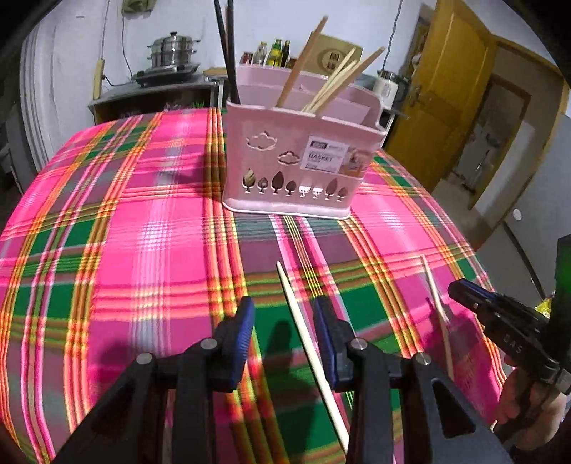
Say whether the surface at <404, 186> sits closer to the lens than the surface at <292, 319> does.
No
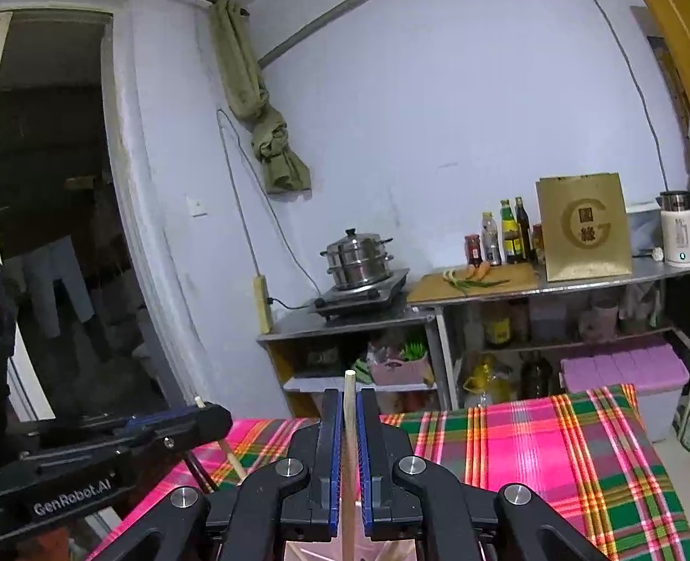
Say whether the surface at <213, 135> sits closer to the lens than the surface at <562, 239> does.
No
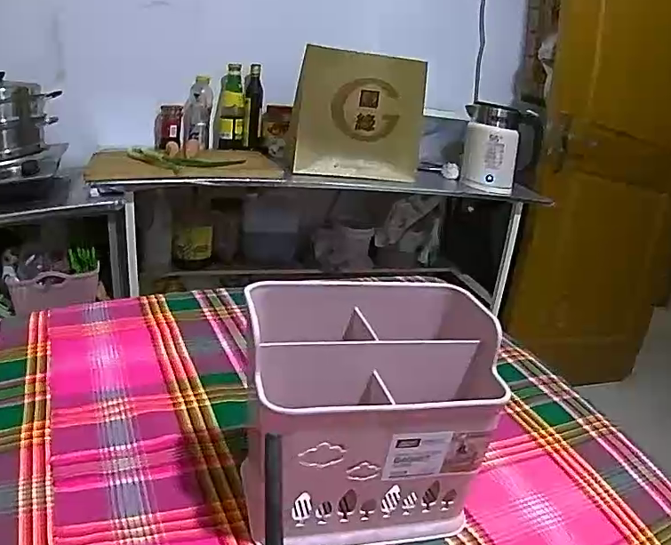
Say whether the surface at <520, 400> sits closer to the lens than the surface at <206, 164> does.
Yes
